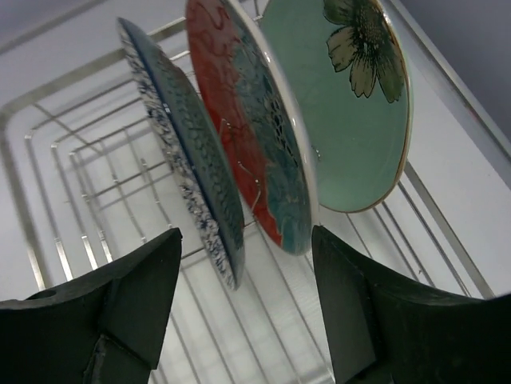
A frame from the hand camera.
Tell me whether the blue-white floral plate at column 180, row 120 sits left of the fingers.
Yes

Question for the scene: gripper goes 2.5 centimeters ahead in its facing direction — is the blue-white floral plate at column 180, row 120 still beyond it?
Yes

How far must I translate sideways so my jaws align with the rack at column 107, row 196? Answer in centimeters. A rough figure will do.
Left 17 centimeters

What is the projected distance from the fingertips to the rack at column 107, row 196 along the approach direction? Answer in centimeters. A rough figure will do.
16 centimeters

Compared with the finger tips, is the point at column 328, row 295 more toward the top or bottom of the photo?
Bottom

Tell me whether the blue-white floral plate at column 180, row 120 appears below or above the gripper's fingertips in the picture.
Above

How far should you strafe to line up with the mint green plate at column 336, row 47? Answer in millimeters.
Right 66 millimeters

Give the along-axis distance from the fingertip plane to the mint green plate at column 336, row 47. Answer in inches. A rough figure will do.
6 inches

